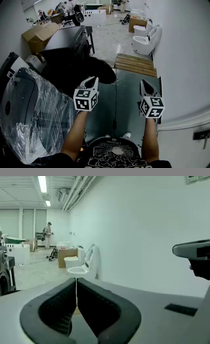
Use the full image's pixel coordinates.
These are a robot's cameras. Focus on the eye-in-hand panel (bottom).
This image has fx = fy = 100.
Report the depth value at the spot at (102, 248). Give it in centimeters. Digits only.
208.1
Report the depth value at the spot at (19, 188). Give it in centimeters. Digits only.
197.2
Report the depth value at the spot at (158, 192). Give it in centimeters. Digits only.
87.5
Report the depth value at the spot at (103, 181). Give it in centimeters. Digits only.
171.5
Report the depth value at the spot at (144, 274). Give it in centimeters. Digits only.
124.6
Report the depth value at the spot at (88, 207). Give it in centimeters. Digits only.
255.9
